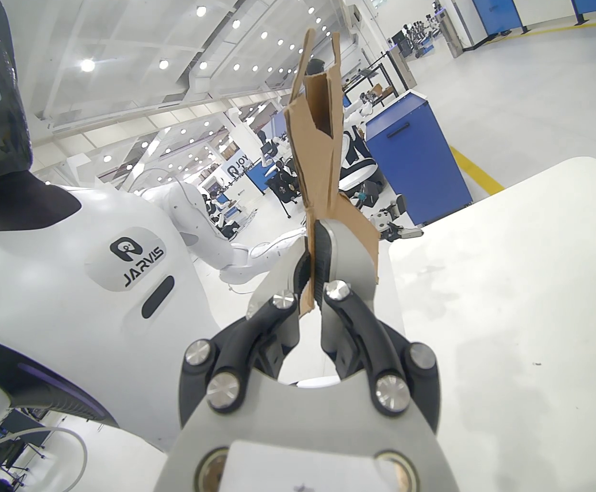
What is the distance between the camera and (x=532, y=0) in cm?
284.2

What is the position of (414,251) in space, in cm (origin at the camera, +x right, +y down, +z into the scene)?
(36.5, 1.8, 70.0)

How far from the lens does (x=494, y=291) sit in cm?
47.2

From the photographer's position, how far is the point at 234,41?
481.0 centimetres

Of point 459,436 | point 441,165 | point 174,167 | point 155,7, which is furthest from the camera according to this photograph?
point 174,167

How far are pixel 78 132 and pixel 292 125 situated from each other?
5893mm

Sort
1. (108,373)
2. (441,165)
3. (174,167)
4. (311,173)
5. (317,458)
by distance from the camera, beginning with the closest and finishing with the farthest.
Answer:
(317,458), (311,173), (108,373), (441,165), (174,167)

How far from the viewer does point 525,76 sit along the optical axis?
237.4cm

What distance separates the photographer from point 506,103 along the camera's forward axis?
7.384ft

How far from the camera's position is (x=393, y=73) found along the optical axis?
13.836 ft

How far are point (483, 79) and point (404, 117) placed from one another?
3299 millimetres

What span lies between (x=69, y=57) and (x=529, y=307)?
5.428 metres

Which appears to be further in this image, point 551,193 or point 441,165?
point 441,165

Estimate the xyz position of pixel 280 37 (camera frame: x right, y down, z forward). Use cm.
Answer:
(-43.2, -532.2, 549.5)

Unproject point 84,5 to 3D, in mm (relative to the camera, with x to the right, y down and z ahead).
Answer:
(-2798, -3104, 2510)

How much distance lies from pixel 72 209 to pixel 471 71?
564.9 cm

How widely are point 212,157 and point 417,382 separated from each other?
683.7cm

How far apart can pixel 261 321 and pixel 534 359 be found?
20.21 inches

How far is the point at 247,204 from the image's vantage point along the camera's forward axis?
5.634 metres

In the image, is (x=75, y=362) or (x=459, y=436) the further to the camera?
(x=459, y=436)

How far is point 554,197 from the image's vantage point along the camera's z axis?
0.521 m

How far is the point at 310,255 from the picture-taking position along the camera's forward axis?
0.117 m

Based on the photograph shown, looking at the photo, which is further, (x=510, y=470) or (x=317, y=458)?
(x=510, y=470)
